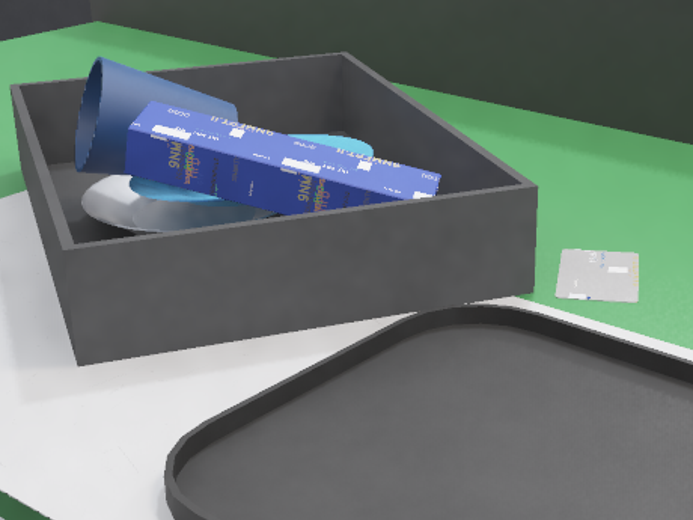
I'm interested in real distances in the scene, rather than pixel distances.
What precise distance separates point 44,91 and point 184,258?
1.296 ft

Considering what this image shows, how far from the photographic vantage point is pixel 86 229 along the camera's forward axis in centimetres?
95.8

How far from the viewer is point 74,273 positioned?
733mm

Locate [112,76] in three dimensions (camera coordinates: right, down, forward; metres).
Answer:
(-0.167, -0.131, 0.905)

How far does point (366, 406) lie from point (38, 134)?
20.50 inches

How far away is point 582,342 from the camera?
2.470ft

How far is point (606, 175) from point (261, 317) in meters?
0.401

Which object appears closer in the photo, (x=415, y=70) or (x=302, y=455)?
(x=302, y=455)

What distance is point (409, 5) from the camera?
1306 millimetres

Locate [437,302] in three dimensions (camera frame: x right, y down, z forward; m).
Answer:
(0.059, 0.027, 0.817)

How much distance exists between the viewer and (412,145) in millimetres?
1005

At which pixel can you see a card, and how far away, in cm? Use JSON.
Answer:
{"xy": [598, 276], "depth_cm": 86.0}

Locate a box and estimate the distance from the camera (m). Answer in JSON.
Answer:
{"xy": [262, 165], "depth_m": 0.834}

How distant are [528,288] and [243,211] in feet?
0.821

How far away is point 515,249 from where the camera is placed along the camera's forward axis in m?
0.821

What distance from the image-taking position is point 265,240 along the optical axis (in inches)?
30.04

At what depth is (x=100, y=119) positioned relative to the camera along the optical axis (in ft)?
2.932
